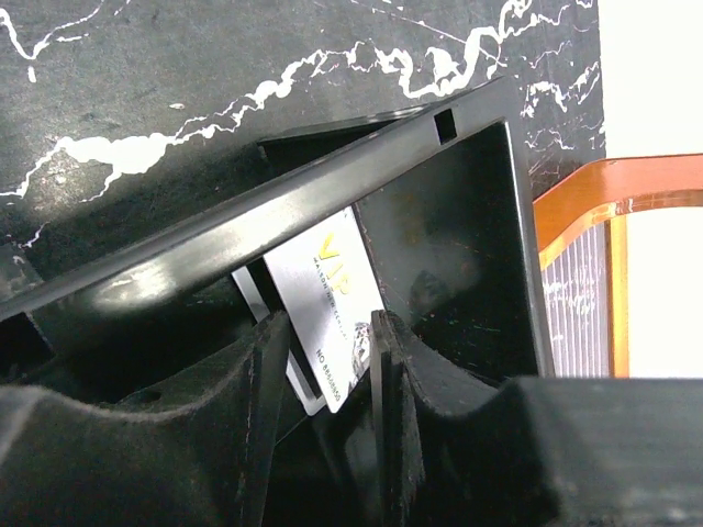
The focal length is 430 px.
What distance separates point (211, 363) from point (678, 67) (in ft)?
1.303

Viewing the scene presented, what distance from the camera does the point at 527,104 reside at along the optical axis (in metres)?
0.271

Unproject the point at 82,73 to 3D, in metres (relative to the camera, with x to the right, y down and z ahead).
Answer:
(-0.074, -0.053, 0.117)

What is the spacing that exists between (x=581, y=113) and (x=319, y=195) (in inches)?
12.58

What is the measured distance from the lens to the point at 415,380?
0.272ft

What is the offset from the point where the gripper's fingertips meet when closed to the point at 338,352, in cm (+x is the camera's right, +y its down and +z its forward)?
(0.3, 1.8, 2.7)

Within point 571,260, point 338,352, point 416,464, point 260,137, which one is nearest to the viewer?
point 416,464

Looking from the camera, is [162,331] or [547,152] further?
[547,152]

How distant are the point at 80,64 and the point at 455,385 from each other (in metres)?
0.127

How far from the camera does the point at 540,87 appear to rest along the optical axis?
27.8cm

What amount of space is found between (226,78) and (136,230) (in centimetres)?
5.8

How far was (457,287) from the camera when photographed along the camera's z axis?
16.4cm

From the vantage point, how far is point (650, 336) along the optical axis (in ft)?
1.197

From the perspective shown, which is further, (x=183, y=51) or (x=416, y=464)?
(x=183, y=51)

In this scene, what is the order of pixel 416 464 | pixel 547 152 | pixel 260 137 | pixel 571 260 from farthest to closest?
pixel 571 260 → pixel 547 152 → pixel 260 137 → pixel 416 464

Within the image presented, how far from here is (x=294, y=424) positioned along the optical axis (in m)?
0.175

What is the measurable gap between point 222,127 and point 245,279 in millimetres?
52

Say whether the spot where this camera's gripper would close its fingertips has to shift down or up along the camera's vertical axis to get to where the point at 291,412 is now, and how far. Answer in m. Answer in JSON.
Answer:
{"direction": "down", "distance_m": 0.042}

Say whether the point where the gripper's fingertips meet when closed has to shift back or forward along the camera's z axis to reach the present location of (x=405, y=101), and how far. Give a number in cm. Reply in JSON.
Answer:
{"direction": "forward", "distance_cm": 5.0}

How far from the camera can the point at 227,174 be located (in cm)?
14.8

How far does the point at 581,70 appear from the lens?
313 mm

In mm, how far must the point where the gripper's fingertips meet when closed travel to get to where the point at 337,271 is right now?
28

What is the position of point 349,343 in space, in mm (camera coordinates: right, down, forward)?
(-1, 31, 180)

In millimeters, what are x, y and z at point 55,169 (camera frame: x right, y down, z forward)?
(-81, -27, 116)

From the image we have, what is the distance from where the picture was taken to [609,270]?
1.160ft

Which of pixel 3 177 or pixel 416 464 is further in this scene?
pixel 3 177

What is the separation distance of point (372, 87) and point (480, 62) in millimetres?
84
